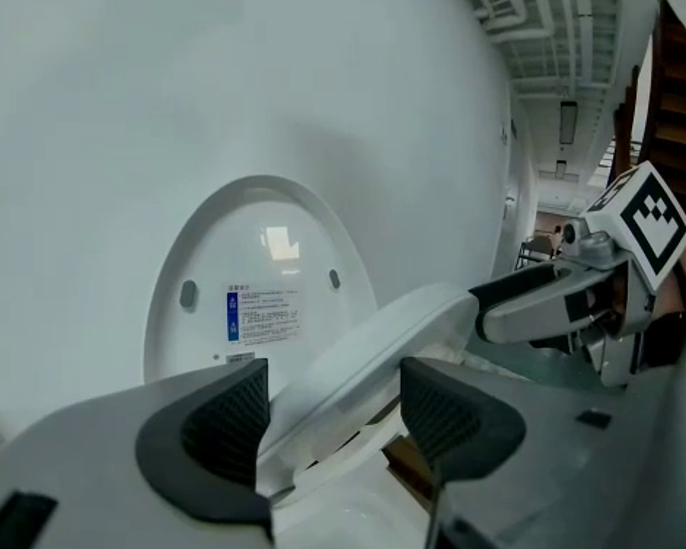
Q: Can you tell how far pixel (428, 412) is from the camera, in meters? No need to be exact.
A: The camera is 0.07 meters from pixel (428, 412).
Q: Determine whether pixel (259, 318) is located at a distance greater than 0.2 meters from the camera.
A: yes
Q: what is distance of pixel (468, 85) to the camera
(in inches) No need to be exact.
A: About 33 inches from the camera.
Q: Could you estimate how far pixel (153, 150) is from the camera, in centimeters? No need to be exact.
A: Looks like 24 centimeters.
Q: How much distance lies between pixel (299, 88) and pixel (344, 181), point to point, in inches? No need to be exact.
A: About 9 inches.
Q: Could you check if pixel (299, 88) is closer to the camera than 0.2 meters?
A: no
